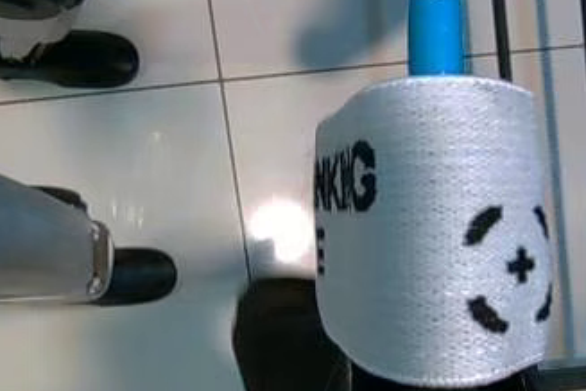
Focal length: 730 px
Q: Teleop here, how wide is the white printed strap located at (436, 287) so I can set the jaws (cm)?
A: about 2.6 cm
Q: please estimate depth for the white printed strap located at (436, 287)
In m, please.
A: about 0.073 m
